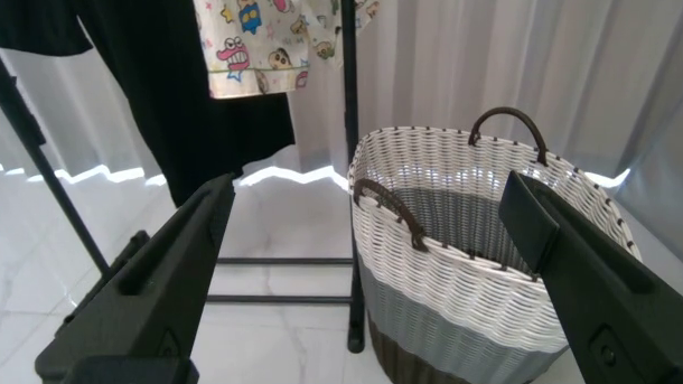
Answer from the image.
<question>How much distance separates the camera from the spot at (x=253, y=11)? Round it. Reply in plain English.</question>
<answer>The depth is 56cm.</answer>
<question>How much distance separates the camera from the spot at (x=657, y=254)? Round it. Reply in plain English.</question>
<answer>The depth is 104cm.</answer>
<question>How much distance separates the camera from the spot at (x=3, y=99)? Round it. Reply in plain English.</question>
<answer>The depth is 74cm.</answer>
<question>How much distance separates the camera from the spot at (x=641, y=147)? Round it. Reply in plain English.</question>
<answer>The depth is 122cm.</answer>
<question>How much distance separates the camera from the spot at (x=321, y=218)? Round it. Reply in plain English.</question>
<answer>The depth is 123cm.</answer>
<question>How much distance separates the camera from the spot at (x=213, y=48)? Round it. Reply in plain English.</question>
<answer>The depth is 53cm.</answer>
